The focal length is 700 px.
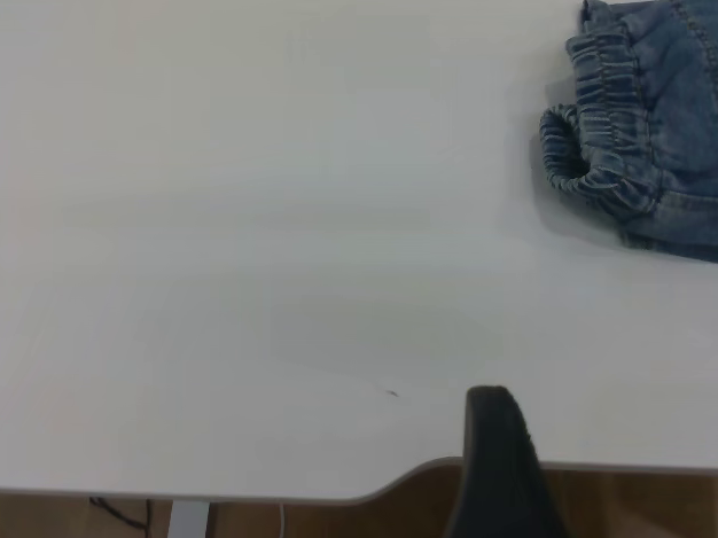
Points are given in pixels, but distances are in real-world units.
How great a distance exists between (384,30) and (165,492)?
1.254 feet

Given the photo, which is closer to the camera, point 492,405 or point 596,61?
point 492,405

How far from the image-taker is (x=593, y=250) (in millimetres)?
458

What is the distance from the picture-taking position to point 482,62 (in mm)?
544

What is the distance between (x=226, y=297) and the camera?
1.497 ft

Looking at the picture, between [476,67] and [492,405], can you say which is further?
[476,67]

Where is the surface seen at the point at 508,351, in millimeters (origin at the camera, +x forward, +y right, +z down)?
(432, 92, 51)

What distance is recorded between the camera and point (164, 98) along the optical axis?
545mm

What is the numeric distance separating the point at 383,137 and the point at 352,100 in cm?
4.2

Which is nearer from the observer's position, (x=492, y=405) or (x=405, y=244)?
(x=492, y=405)

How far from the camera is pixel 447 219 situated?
48.4 centimetres

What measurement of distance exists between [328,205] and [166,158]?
126 millimetres

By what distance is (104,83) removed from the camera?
55.5 centimetres

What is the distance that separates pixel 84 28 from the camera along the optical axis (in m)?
0.59

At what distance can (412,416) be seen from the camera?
0.41 m

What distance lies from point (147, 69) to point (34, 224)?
15.6cm

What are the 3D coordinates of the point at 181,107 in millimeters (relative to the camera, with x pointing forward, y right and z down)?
(539, -135, -123)

